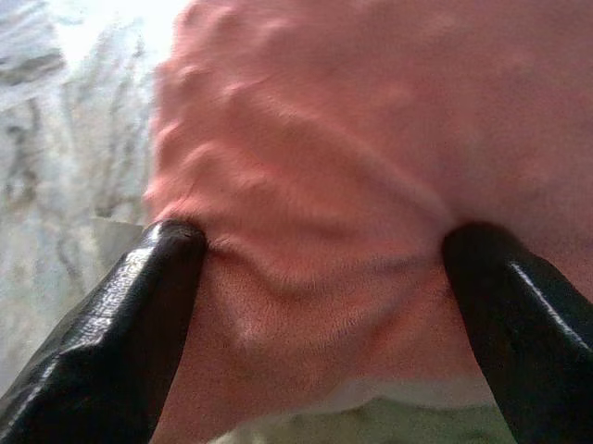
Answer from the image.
The camera is separated from the spot at pixel (258, 141) by 9.5 cm.
Comparing how far the spot at pixel (210, 192) and the spot at pixel (105, 261) are from the camera, the nearer is the spot at pixel (210, 192).
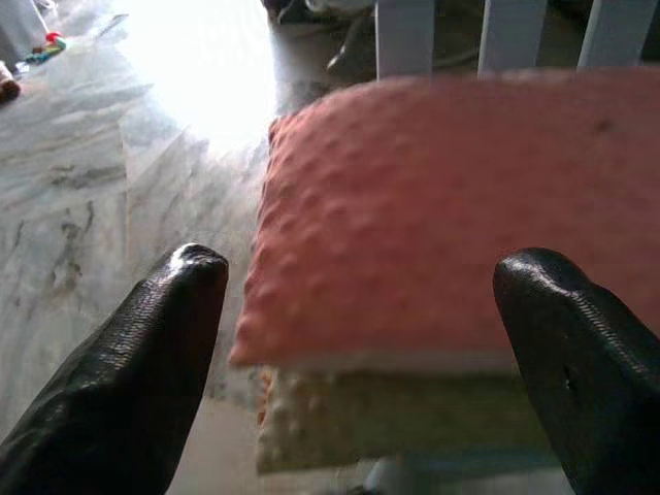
The camera is separated from the spot at pixel (426, 66) by 35.2 cm.
Comparing how far the spot at pixel (85, 327) and the spot at pixel (535, 17) are from the camera, the nearer is the spot at pixel (535, 17).
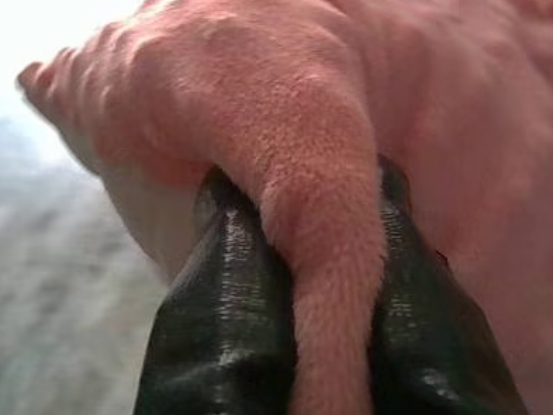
The camera is separated from the spot at pixel (276, 275) by 6.3 cm.
Comparing how far the spot at pixel (313, 366) and the spot at pixel (132, 59) are from the camera, the nearer is the spot at pixel (313, 366).
